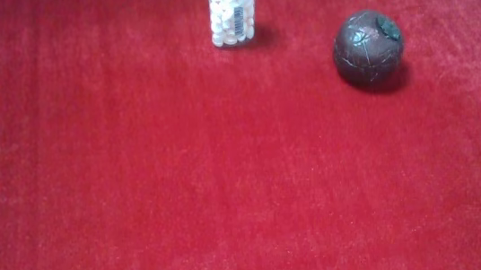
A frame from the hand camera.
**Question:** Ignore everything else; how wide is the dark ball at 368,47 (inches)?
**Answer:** ~2.4 inches

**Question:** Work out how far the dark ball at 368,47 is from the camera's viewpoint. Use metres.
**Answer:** ~0.446 metres

